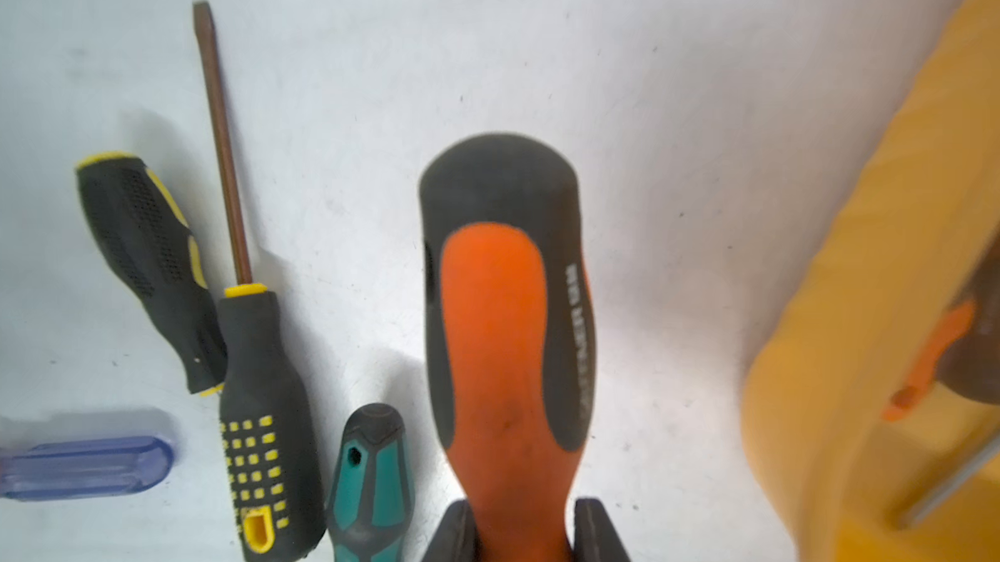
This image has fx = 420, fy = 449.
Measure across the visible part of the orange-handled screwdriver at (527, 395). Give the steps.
Real size ≈ 2.7 cm
Edges: (431, 400), (592, 393)
Size in the image = √((592 − 431)² + (400 − 393)²) = 161 px
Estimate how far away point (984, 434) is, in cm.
14.6
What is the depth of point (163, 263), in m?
0.14
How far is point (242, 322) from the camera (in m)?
0.15
